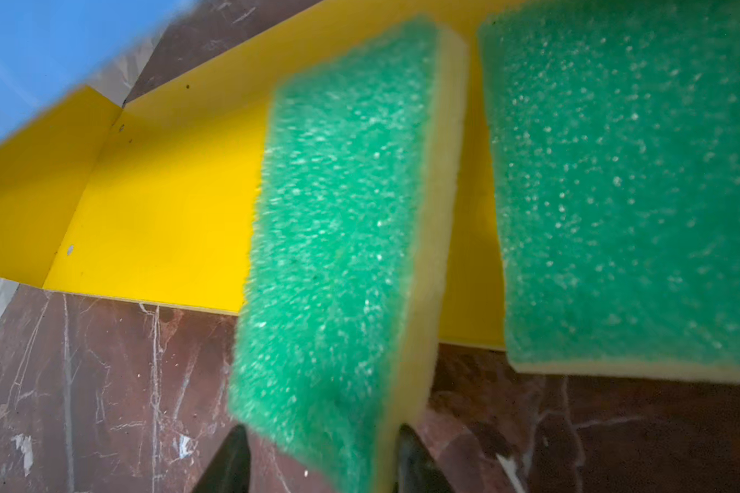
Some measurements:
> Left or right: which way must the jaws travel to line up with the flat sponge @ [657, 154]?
Right.
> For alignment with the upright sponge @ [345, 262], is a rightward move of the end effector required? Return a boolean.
True
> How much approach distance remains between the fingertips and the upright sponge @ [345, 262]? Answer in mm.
43 millimetres.
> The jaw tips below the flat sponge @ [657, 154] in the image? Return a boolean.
True.
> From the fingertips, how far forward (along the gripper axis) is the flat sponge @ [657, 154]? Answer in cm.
2.7 centimetres.
